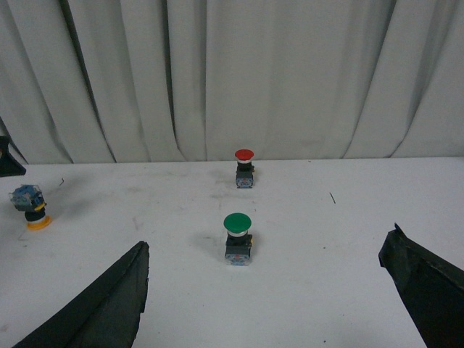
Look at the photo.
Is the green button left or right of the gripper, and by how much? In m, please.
left: 0.002 metres
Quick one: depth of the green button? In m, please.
0.411 metres
